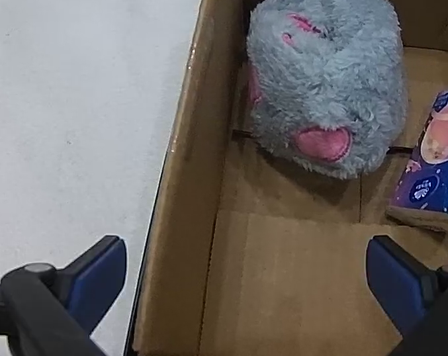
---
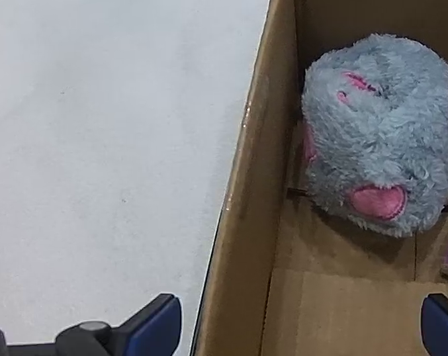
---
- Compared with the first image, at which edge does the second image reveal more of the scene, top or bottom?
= top
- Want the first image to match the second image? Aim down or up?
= up
